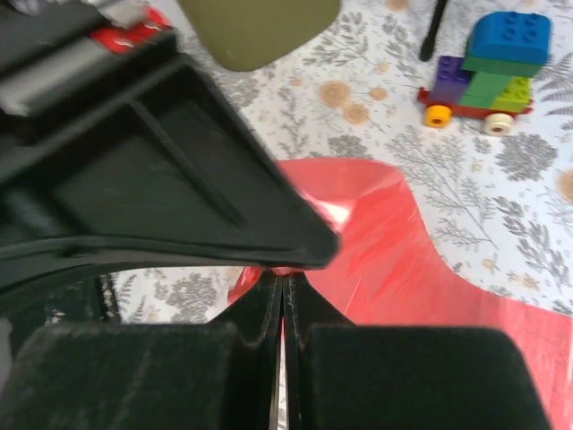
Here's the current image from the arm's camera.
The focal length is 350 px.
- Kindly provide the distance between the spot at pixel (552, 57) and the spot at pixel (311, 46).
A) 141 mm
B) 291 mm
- B
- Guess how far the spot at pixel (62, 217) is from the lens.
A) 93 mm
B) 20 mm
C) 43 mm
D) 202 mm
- A
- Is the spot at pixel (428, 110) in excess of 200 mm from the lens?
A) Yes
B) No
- A
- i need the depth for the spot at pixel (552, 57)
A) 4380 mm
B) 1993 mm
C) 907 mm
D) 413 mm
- D
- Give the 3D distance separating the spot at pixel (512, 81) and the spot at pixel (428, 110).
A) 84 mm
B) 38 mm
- A
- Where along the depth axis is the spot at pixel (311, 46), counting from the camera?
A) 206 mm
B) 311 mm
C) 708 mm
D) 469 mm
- D
